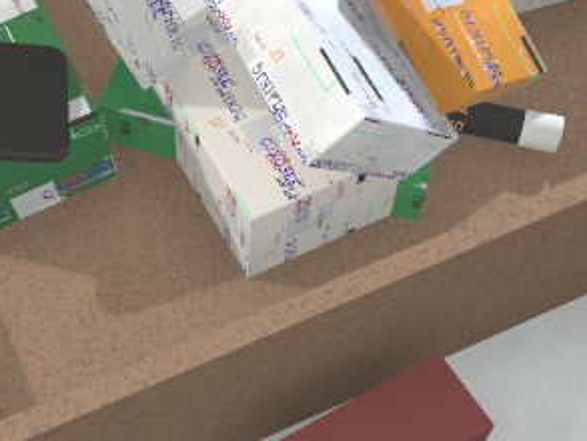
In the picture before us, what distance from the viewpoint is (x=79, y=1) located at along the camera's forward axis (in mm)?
674

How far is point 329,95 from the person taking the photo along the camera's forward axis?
1.536 ft

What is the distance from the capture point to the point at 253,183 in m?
0.54

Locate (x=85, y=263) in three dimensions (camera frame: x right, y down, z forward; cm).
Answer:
(-11.4, 2.4, 57.3)

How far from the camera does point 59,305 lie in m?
0.56

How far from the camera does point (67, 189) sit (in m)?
0.58

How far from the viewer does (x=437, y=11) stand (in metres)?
0.52

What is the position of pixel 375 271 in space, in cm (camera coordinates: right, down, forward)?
(3.3, 2.1, 44.7)

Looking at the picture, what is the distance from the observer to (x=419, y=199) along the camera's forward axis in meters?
0.58

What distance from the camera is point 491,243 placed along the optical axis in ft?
1.51
